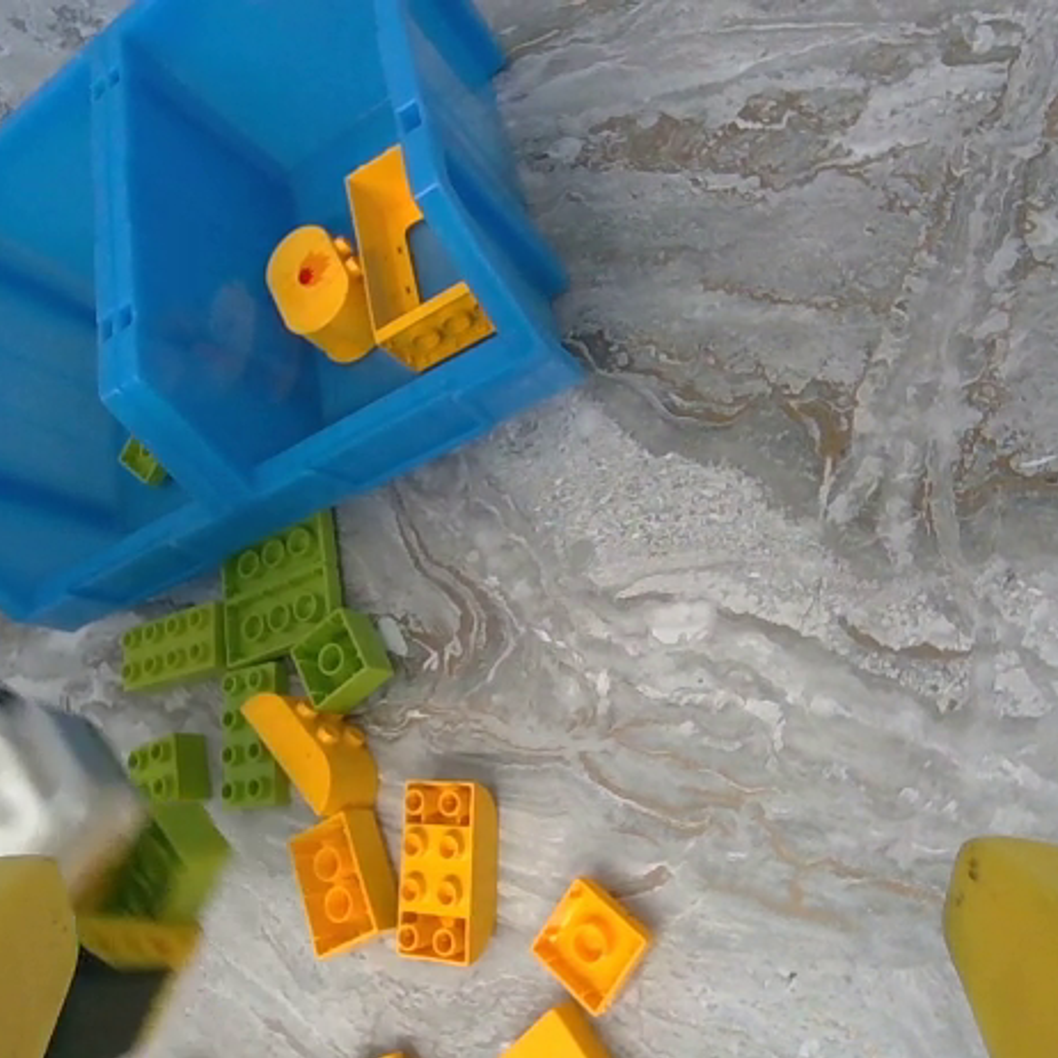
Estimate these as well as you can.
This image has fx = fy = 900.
### In a horizontally flipped copy of this photo, which side would the lime green brick near column 168, row 880 be on compared with the small green lego near column 342, row 658, right or left?
Options: right | left
right

### To centre the lime green brick near column 168, row 880 in the next shot, should the wrist yaw right or left?
Options: left | right
left

